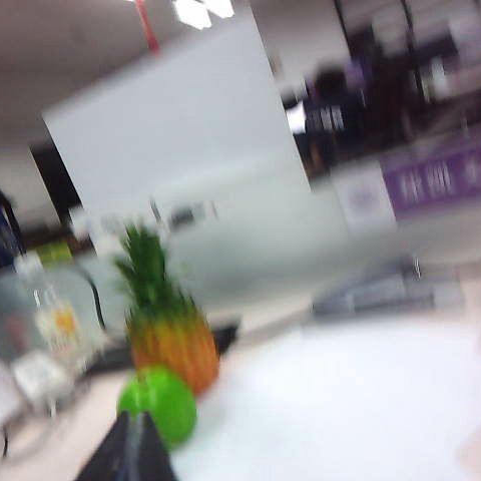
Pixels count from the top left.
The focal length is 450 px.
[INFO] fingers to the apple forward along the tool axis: 22.9 cm
